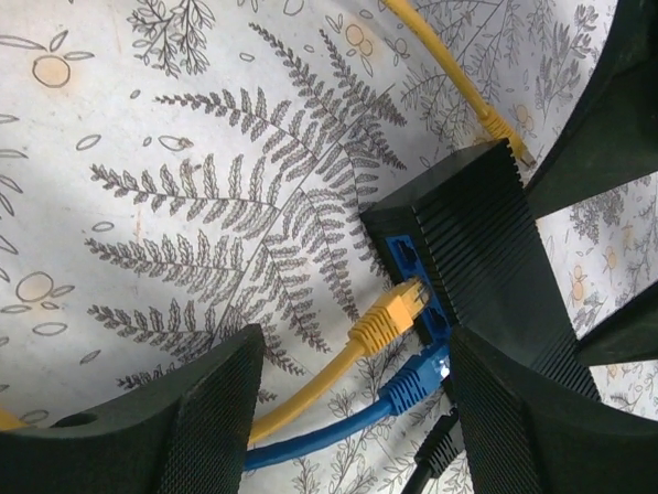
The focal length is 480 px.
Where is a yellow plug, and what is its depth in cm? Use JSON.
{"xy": [386, 322], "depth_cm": 16.5}
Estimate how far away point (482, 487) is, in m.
0.108
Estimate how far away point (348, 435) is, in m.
0.160
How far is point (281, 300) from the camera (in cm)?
15.9
